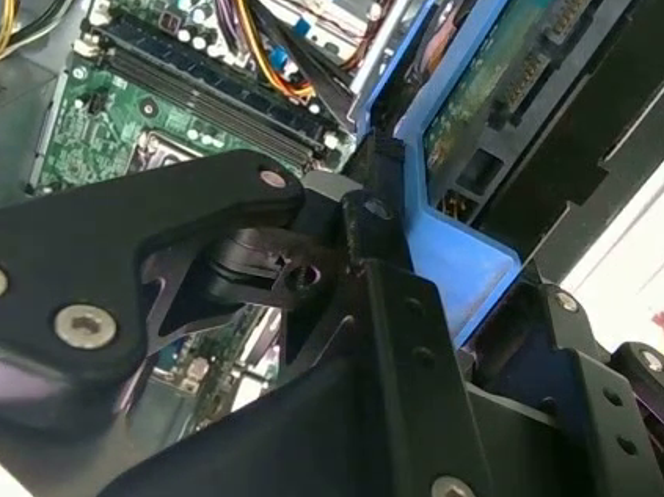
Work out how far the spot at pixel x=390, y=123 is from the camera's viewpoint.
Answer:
8.7 inches
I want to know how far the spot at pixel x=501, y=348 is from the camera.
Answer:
5.2 inches
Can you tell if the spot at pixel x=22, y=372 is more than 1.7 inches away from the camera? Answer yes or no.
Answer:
Yes
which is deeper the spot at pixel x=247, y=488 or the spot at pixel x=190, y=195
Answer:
The spot at pixel x=190, y=195
